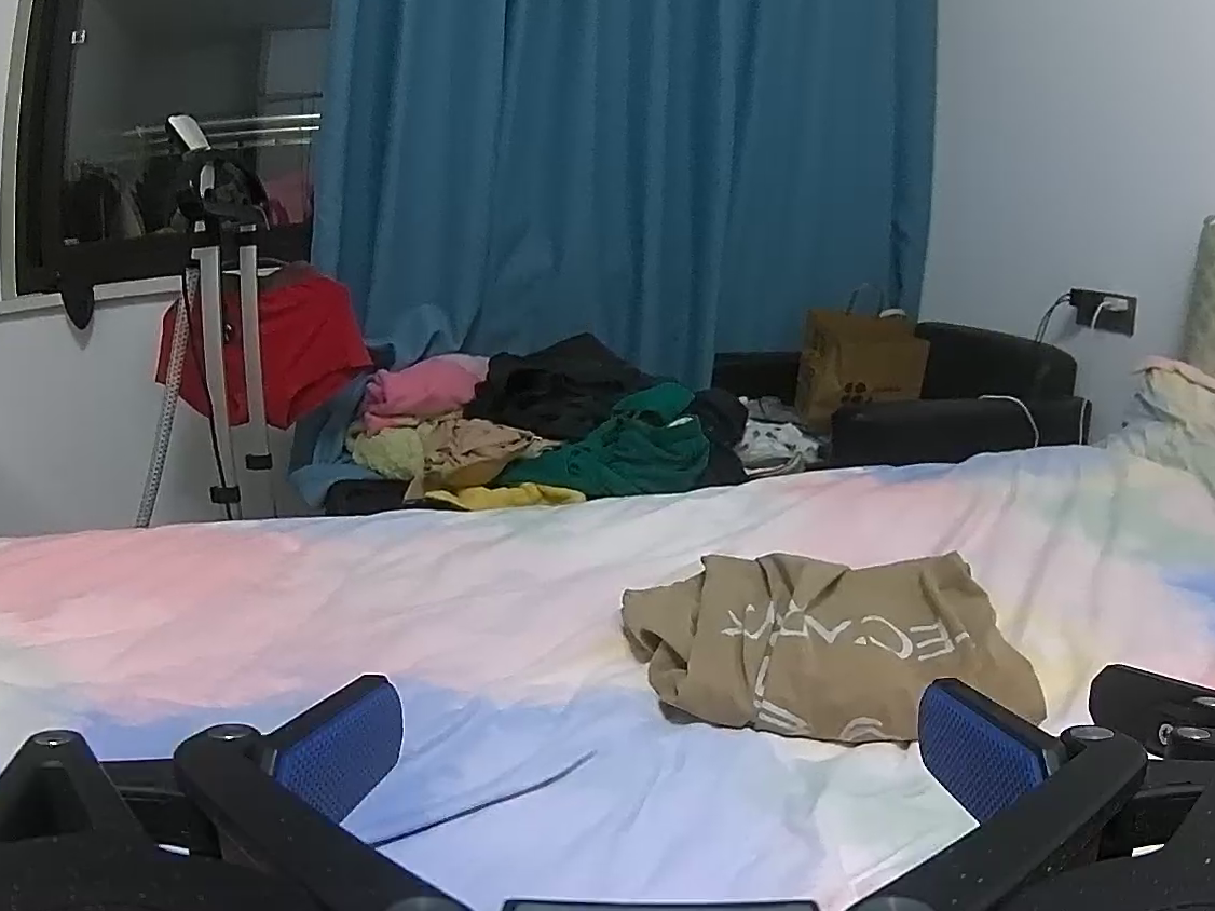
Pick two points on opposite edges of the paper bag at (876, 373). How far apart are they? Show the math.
True size ~ 30.8 cm
Endpoints: (800, 367), (923, 377)
Apparent size = sqrt((923 - 800)**2 + (377 - 367)**2) = 123 px
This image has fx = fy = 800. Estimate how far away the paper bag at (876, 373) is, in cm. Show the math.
Distance from the camera = focal length * true size / apparent size = 800 * 30.8 / 123 = 200.3 cm
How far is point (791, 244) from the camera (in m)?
2.024
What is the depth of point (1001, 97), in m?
1.799
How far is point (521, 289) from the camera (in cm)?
183.4
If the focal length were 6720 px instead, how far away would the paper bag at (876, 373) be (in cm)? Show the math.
Distance from the camera = focal length * true size / apparent size = 6720 * 30.8 / 123 = 1682.7 cm
